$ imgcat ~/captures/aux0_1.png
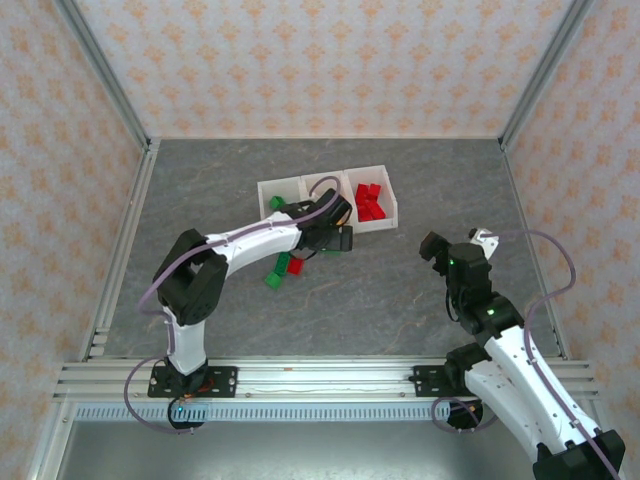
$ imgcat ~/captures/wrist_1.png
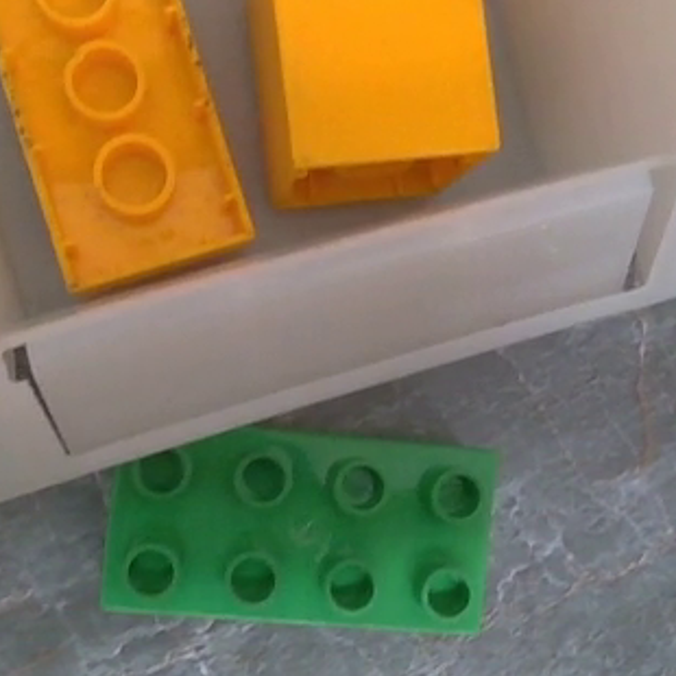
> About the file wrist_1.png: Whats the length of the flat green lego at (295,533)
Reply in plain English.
Estimated 0.063 m.
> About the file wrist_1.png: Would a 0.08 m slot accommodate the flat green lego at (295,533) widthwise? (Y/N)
Y
